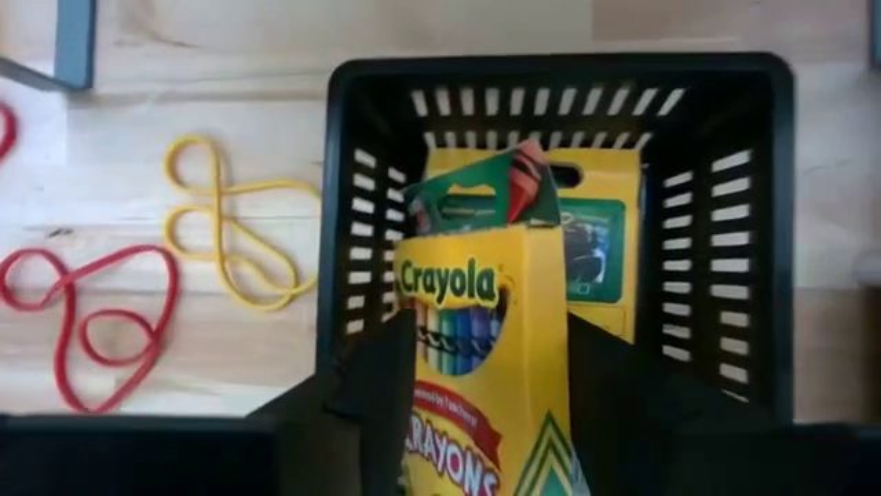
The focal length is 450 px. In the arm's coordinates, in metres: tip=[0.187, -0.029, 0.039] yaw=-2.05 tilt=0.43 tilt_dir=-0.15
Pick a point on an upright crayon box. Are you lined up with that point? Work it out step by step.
Upright crayon box: at (481, 360)
Going straight down, the gripper lands at: (484, 323)
Error right in the picture ≈ 0.000 m
Error up in the picture ≈ -0.009 m
Picture right, in the arm's axes = (cos(yaw), sin(yaw)) = (cos(-2.05), sin(-2.05)) = (-0.461, -0.887)
Picture up, in the arm's axes = (-sin(yaw), cos(yaw)) = (0.887, -0.461)
Move = error right · picture right + error up · picture up = 0.000 · (-0.461, -0.887) + (-0.009) · (0.887, -0.461) = (-0.008, 0.004) m
Target = tip + move = (0.187, -0.029) + (-0.008, 0.004) = (0.179, -0.025) m
Distance to move = √((-0.008)² + 0.004²) = 0.009 m
Lined up (within 0.02 m)? 0.009 < 0.02, so yes
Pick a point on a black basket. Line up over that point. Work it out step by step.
Black basket: at (350, 236)
Going straight down, the gripper lands at: (484, 323)
Error right in the picture ≈ -0.037 m
Error up in the picture ≈ 0.023 m
Picture right, in the arm's axes = (cos(yaw), sin(yaw)) = (cos(-2.05), sin(-2.05)) = (-0.461, -0.887)
Picture up, in the arm's axes = (-sin(yaw), cos(yaw)) = (0.887, -0.461)
Move = error right · picture right + error up · picture up = -0.037 · (-0.461, -0.887) + 0.023 · (0.887, -0.461) = (0.037, 0.022) m
Target = tip + move = (0.187, -0.029) + (0.037, 0.022) = (0.224, -0.007) m
Distance to move = √(0.037² + 0.022²) = 0.043 m
Lined up already (within 0.02 m)? 0.043 ≥ 0.02, so no
